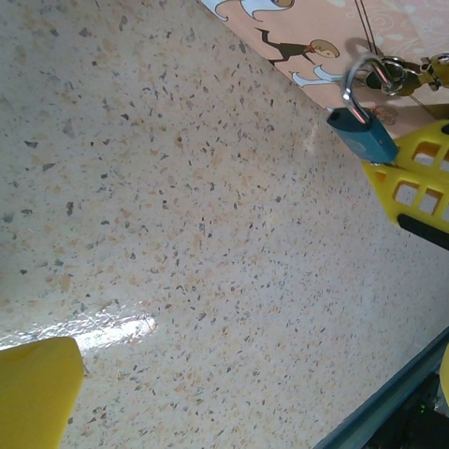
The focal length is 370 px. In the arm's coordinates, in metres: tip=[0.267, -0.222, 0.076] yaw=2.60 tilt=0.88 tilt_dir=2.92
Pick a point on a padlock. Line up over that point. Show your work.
Padlock: at (358, 126)
Going straight down, the gripper lands at: (128, 289)
Offset right in the image ≈ 0.077 m
Offset up in the image ≈ 0.059 m
Image right, in the arm's axes = (cos(yaw), sin(yaw)) = (cos(2.60), sin(2.60)) = (-0.857, 0.516)
Image up, in the arm's axes = (-sin(yaw), cos(yaw)) = (-0.516, -0.857)
Move = offset right * image right + offset up * image up = 0.077 * (-0.857, 0.516) + 0.059 * (-0.516, -0.857) = (-0.096, -0.011) m
Goal = tip + move = (0.267, -0.222) + (-0.096, -0.011) = (0.171, -0.233) m
Distance to move = sqrt((-0.096)^2 + (-0.011)^2) = 0.097 m
Lined up before moving (within 0.02 m)? 0.097 >= 0.02, so no
